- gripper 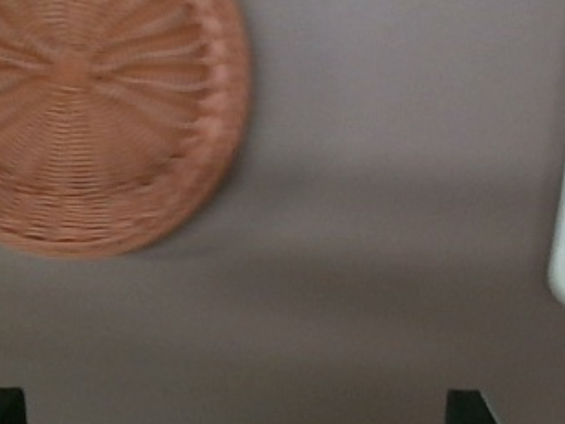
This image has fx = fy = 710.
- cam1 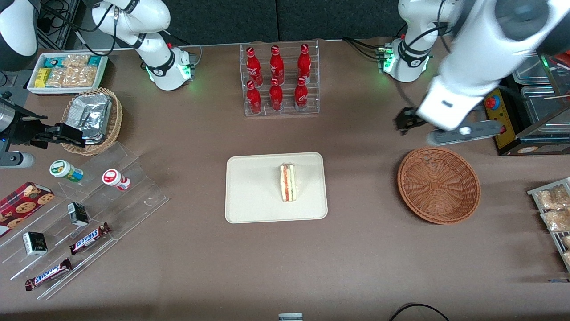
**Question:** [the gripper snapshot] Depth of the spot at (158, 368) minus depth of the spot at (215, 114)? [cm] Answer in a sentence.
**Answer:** The difference in camera distance, the spot at (158, 368) minus the spot at (215, 114), is 10.8 cm.

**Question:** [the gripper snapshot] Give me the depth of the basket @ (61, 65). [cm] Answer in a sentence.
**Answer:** The basket @ (61, 65) lies at roughly 57.5 cm from the camera.

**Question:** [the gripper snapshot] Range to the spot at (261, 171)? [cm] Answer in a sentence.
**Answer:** Along the camera's viewing axis, the spot at (261, 171) is 59.6 cm out.

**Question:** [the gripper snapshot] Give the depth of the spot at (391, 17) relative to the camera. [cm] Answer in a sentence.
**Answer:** Judging by eye, the spot at (391, 17) is 55.4 cm from the camera.

